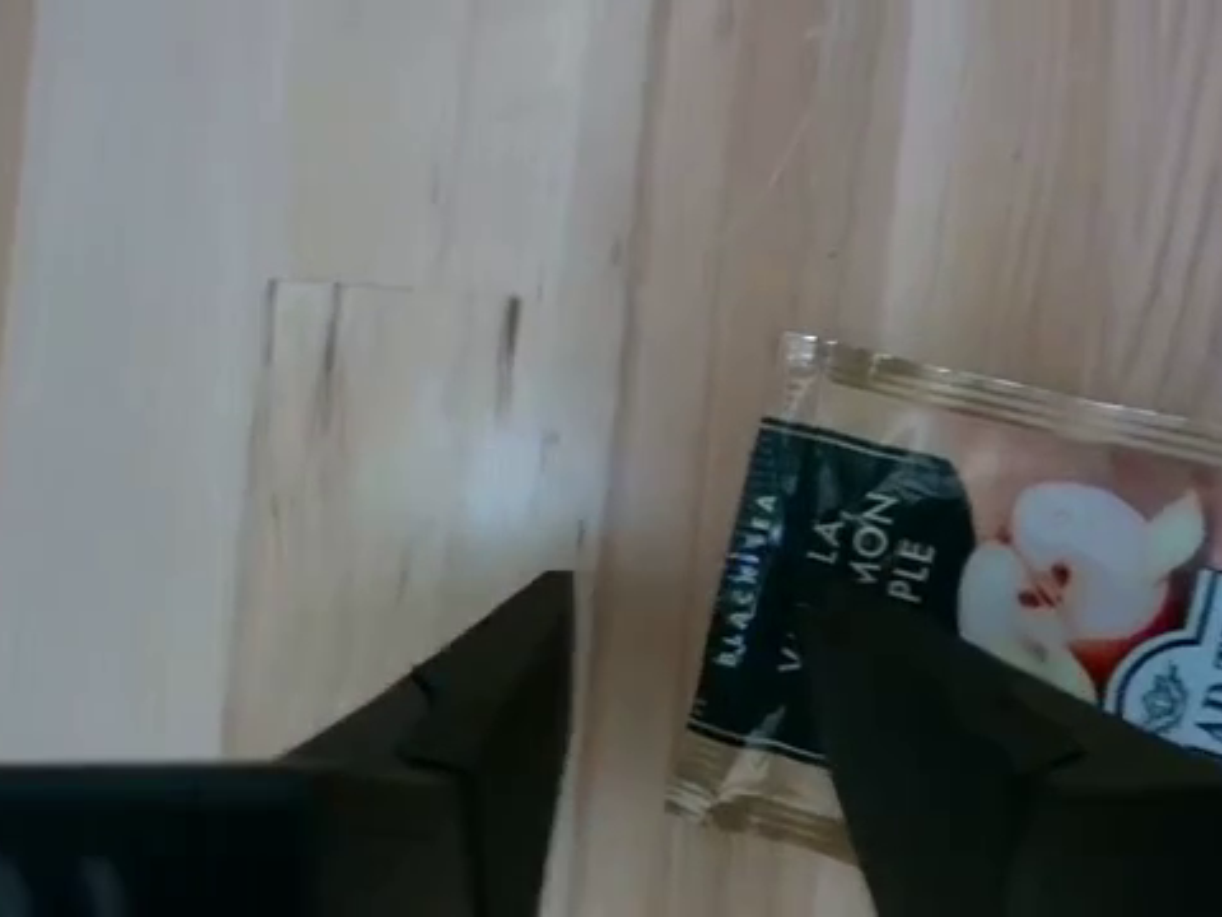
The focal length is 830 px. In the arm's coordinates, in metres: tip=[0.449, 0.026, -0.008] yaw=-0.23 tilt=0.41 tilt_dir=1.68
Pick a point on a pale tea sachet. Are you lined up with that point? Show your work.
Pale tea sachet: pixel (1073, 612)
Spot straight below the gripper: (695, 610)
Error right in the picture ~ 0.044 m
Error up in the picture ~ 0.001 m
Picture right, in the arm's axes = (cos(yaw), sin(yaw)) = (cos(-0.23), sin(-0.23)) = (0.974, -0.228)
Picture up, in the arm's axes = (-sin(yaw), cos(yaw)) = (0.228, 0.974)
Move = error right * picture right + error up * picture up = 0.044 * (0.974, -0.228) + 0.001 * (0.228, 0.974) = (0.043, -0.009) m
Goal = tip + move = (0.449, 0.026) + (0.043, -0.009) = (0.492, 0.017) m
Distance to move = sqrt(0.043**2 + (-0.009)**2) = 0.044 m
Lined up (within 0.02 m)? 0.044 >= 0.02, so no
